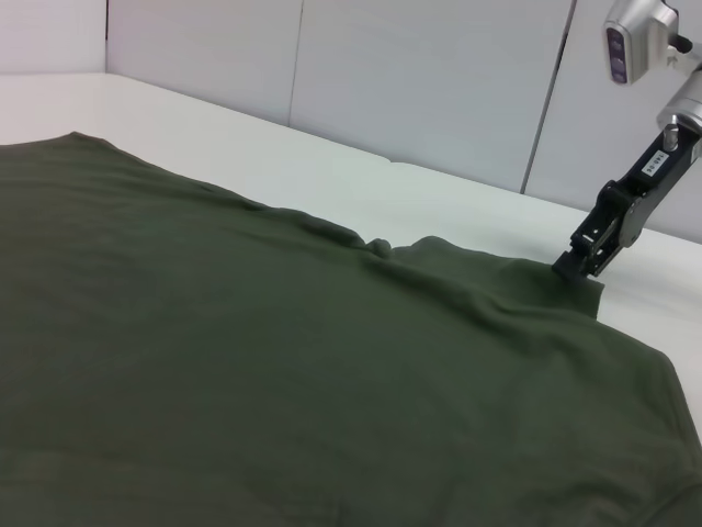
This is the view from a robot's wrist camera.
Report the depth value at the point at 104,440. Tell me briefly.
318 millimetres, roughly.

Now determine: the point at 133,200 or the point at 405,405, which is farther from the camera? Answer in a sentence.
The point at 133,200 lies farther out.

How far does the shirt at 274,362 sit from the point at 405,405? Tell me briefly.
~82 millimetres

need distance the point at 104,440 to the point at 94,325
Tell me briefly.
About 112 millimetres, straight-line.

As seen in the photo, which lies farther from the camera: the shirt at 274,362 or the point at 76,161? Answer in a sentence.
The point at 76,161 lies farther out.

What's the depth to the point at 247,70? Answer in a sentence.
I'd say 1064 millimetres.

